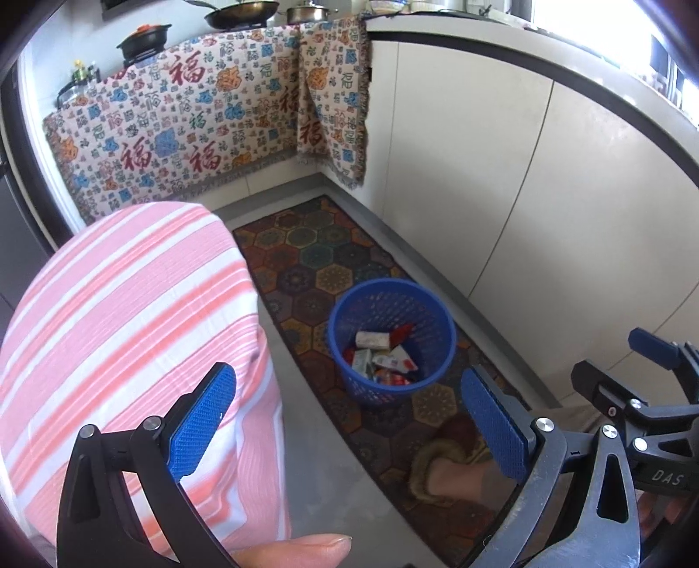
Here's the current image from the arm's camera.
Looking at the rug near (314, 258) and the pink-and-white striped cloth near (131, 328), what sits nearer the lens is the pink-and-white striped cloth.
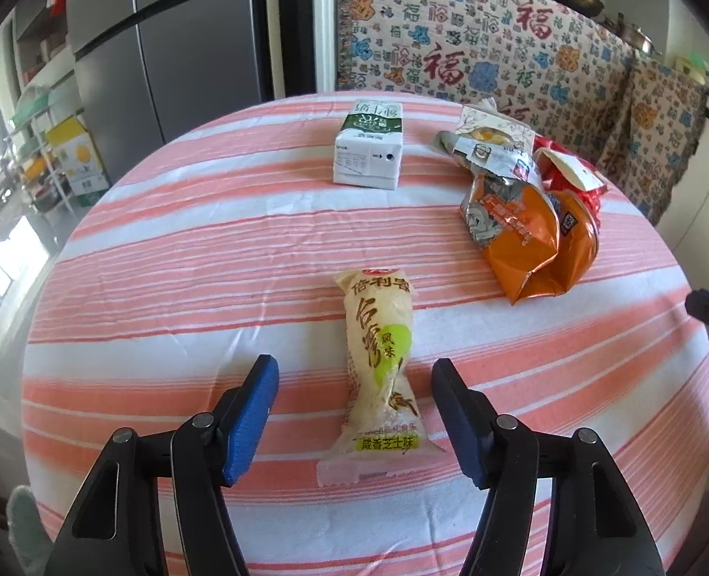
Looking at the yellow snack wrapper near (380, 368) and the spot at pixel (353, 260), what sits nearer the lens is the yellow snack wrapper near (380, 368).
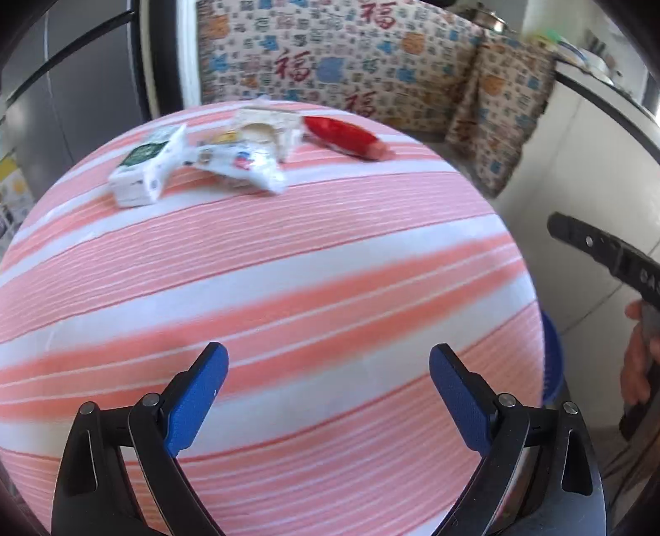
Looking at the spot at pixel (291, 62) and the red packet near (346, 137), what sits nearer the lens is the red packet near (346, 137).
